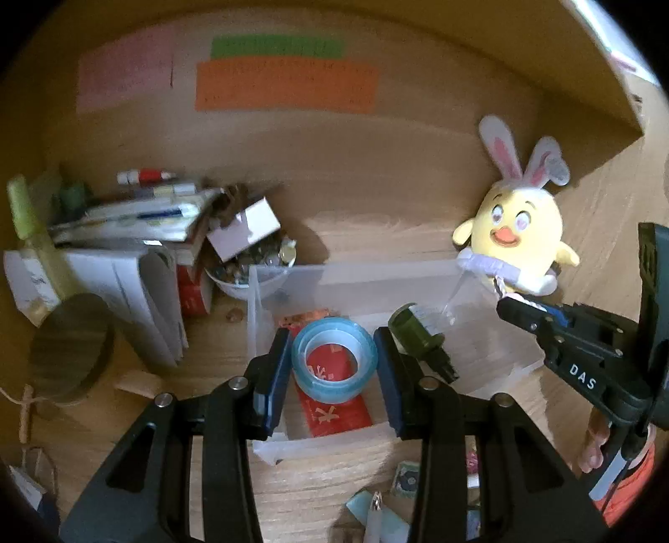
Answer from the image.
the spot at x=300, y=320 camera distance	24.5 cm
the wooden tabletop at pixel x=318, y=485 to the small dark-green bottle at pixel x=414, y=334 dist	16.8 cm
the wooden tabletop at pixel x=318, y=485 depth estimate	15.0 cm
